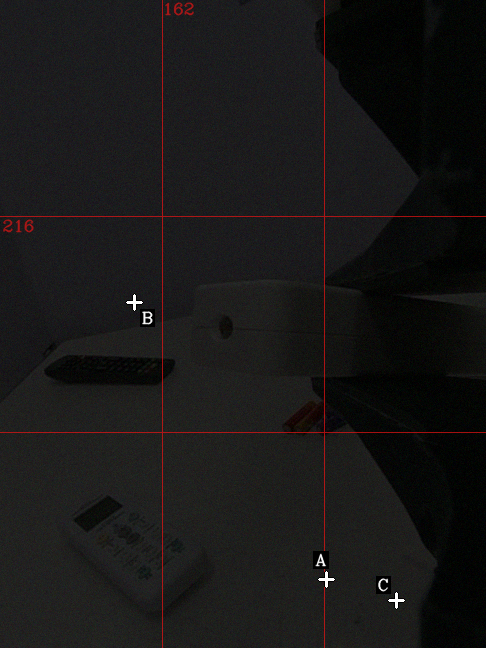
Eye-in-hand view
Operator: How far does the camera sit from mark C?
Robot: 28.4 cm.
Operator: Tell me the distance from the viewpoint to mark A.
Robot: 30.9 cm.
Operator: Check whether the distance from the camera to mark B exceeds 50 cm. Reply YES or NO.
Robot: YES.
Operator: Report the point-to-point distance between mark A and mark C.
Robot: 4.3 cm.
